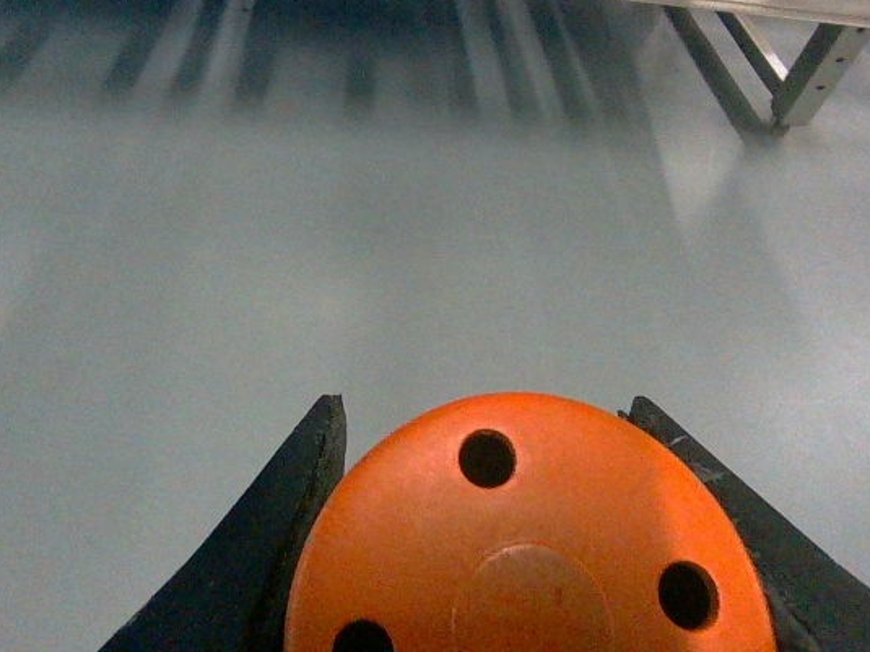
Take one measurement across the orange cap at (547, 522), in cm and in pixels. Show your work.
Physical size ≈ 4.4 cm
Edges: (316, 522), (729, 522)
Size in pixels = 729 − 316 = 413 px
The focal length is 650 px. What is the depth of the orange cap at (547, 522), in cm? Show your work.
Distance from the camera = focal length × physical size / size in pixels = 650 × 4.4 / 413 = 6.9 cm
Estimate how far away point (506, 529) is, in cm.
6.3
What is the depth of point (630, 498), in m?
0.073
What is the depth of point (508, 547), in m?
0.062
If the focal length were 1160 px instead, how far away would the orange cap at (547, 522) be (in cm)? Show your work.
Distance from the camera = focal length × physical size / size in pixels = 1160 × 4.4 / 413 = 12.4 cm
